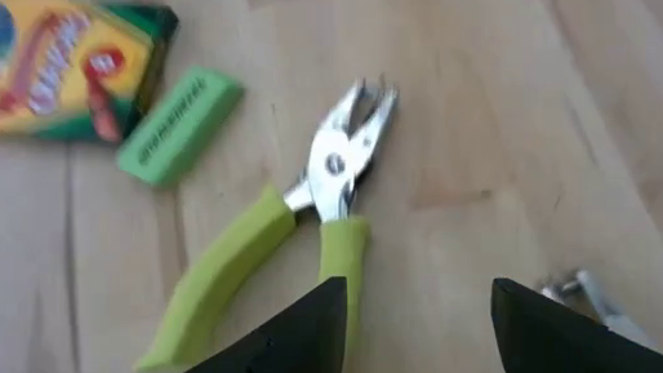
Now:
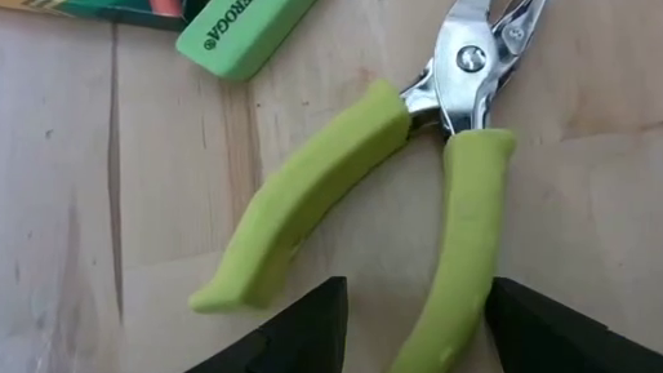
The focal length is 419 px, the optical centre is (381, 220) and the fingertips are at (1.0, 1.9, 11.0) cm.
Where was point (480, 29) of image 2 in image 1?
[341, 139]
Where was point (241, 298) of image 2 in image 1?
[172, 360]
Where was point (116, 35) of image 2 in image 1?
[70, 149]
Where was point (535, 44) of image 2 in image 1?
[387, 143]
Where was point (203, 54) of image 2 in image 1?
[138, 169]
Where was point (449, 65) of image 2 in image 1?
[319, 169]
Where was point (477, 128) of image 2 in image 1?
[341, 217]
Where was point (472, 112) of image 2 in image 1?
[338, 205]
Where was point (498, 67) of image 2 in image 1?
[354, 169]
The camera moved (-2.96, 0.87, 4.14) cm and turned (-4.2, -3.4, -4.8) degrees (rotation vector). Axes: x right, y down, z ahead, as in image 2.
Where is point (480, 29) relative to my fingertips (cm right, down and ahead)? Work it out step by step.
In image 1: (341, 139)
Lens distortion: small
Without the rotation = (341, 139) rotated by (4.2, 3.4, 4.8) degrees = (374, 105)
Disparity in x = 374 − 480 = -106 px
Pixels from centre = 374 − 381 = -7 px
Depth = (focal length × move right − pixels from centre × move ahead) ÷ disparity = (419 × (-2.96) − (-7) × 4.14) ÷ (-106) = (-1240.24 − (-28.98)) ÷ (-106) = -1211.26 ÷ (-106) = 11.4 cm
Right of the camera = (x − centre x) × depth ÷ focal length = (480 − 381) × 11.4 ÷ 419 = 2.7 cm
Down from the camera = (y − centre y) × depth ÷ focal length = (29 − 220) × 11.4 ÷ 419 = -5.2 cm
Offset = (right, down, depth) − fingertips = (2.7, -5.2, 11.4) − (1.0, 1.9, 11.0) = (1.7, -7.1, 0.4) cm
Is that point where the fingertips would close? no
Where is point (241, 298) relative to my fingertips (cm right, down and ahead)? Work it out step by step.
In image 1: (172, 360)
Lens distortion: small
Without the rotation = (172, 360) rotated by (4.2, 3.4, 4.8) degrees = (197, 307)
Disparity in x = 197 − 241 = -44 px
Pixels from centre = 197 − 381 = -184 px
Depth = (focal length × move right − pixels from centre × move ahead) ÷ disparity = (419 × (-2.96) − (-184) × 4.14) ÷ (-44) = (-1240.24 − (-761.76)) ÷ (-44) = -478.48 ÷ (-44) = 10.9 cm
Right of the camera = (x − centre x) × depth ÷ focal length = (241 − 381) × 10.9 ÷ 419 = -3.6 cm
Down from the camera = (y − centre y) × depth ÷ focal length = (298 − 220) × 10.9 ÷ 419 = 2.0 cm
Offset = (right, down, depth) − fingertips = (-3.6, 2.0, 10.9) − (1.0, 1.9, 11.0) = (-4.6, 0.1, -0.1) cm
Is that point where the fingertips would close? maybe
